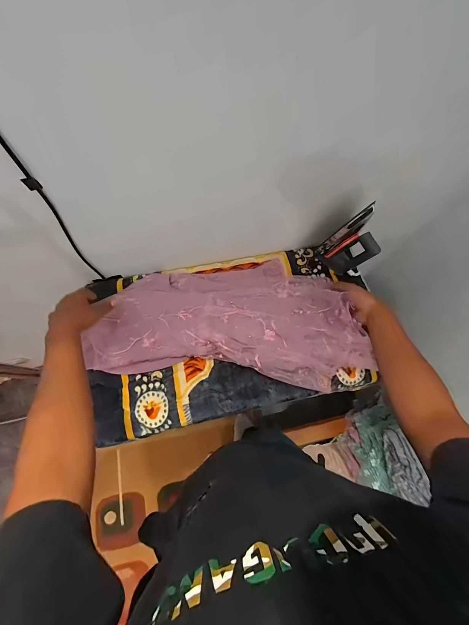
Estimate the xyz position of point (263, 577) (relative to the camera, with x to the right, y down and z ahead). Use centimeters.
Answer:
(2.3, 20.9, 20.5)

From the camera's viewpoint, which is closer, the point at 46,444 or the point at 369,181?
the point at 46,444

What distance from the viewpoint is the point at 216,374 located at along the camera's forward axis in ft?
2.112

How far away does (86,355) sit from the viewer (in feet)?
2.003

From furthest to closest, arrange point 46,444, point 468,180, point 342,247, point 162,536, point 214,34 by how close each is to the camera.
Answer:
point 214,34, point 342,247, point 162,536, point 468,180, point 46,444

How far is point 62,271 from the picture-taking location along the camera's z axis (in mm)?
817

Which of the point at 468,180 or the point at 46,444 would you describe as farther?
the point at 468,180

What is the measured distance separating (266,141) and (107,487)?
1696 mm

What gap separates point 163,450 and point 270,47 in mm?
1775

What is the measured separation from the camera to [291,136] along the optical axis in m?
0.745

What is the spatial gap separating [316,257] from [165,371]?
0.531m

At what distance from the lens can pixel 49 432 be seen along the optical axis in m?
0.320

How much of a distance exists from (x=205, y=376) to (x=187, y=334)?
0.113 metres

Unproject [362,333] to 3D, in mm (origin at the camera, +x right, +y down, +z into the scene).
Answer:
(313, 52, 634)

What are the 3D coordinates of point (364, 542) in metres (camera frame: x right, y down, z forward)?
(0.117, 0.207, 0.233)

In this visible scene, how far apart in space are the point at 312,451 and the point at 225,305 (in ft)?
2.373

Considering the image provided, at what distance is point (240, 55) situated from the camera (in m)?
0.754

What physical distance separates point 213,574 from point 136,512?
4.847 feet

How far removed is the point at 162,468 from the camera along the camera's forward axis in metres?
1.452

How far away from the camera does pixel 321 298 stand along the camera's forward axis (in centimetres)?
67.8

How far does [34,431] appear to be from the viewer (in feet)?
1.046

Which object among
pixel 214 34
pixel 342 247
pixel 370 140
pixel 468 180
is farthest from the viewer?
pixel 214 34

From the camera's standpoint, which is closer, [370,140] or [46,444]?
[46,444]
